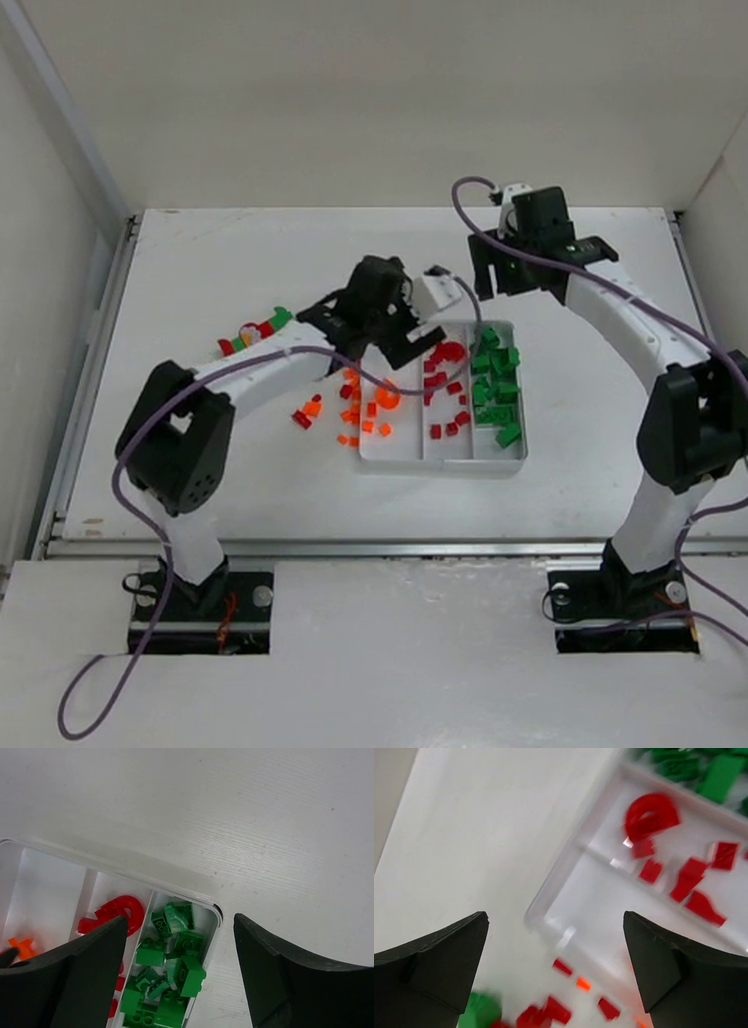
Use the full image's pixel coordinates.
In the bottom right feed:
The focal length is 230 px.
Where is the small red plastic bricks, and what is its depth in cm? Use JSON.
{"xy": [689, 879], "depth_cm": 19.8}
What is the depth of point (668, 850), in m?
0.218
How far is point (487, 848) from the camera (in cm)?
31.1
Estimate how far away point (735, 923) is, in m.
0.201
